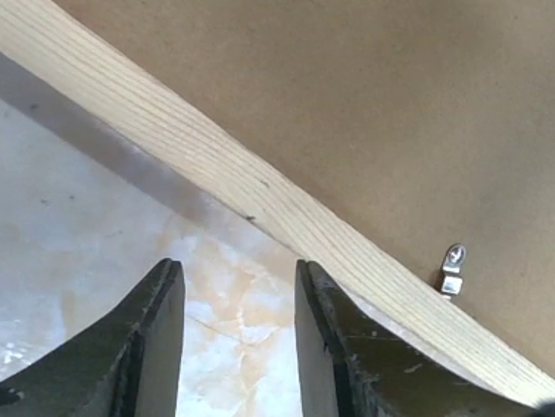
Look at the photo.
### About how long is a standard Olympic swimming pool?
50 metres

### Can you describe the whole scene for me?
A pale wooden strip runs diagonally across the view, bordering a flat brown board that has a small silver metal piece near its edge. Below it is a pale, shiny surface with tan, marble-like patches. Two dark gripper jaws reach in from the bottom, open and empty.

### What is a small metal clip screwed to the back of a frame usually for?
Holding the backing in place

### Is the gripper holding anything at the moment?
No, nothing between its jaws

### In this picture, how far from the camera is the metal clip seen at (x=454, y=270) (cm)?
21.1 centimetres.

